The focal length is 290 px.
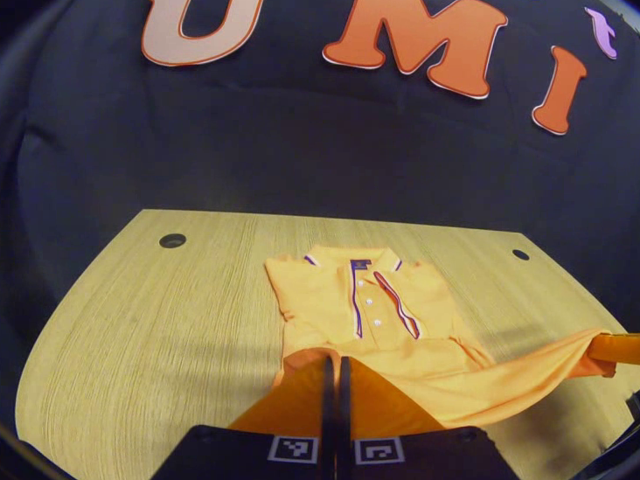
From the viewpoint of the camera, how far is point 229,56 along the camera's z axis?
0.406m

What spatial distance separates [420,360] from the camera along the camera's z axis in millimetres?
311

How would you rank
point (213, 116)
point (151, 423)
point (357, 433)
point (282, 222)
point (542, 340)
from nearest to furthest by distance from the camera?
point (357, 433)
point (151, 423)
point (542, 340)
point (213, 116)
point (282, 222)

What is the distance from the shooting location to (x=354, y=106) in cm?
48.5

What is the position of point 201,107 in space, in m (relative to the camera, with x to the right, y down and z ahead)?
(-0.244, -0.306, 0.474)

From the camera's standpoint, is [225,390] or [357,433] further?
[225,390]

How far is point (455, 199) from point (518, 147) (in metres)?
0.236

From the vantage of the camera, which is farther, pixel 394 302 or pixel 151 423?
pixel 394 302

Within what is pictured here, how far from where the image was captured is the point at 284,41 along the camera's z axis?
0.392m

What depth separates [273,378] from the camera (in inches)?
11.23

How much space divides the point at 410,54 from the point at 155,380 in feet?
2.295

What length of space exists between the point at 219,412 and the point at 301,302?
208 millimetres

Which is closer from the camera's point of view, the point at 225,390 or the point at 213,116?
the point at 225,390

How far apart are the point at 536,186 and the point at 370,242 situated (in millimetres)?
528

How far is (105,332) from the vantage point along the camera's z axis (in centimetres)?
29.1

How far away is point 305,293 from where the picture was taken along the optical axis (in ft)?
1.341

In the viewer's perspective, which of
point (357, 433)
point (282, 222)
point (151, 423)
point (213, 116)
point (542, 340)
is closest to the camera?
point (357, 433)

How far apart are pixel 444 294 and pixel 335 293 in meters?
0.184

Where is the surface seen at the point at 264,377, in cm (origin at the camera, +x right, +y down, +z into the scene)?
(-6.7, 18.0, 28.6)

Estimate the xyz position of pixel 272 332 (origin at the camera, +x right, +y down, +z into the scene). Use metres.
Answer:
(-0.065, 0.139, 0.350)

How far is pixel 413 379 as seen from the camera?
0.282 metres

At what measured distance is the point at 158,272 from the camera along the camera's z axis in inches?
16.83

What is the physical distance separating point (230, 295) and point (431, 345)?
0.305 metres
